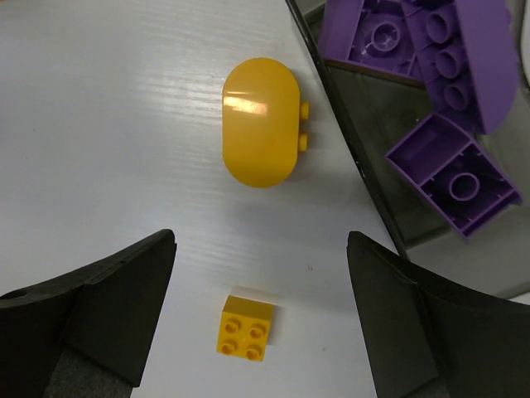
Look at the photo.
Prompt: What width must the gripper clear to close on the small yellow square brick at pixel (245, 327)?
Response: About 3.2 cm

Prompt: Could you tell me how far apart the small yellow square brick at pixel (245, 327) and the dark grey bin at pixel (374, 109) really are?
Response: About 15.2 cm

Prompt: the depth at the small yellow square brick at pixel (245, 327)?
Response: About 20.4 cm

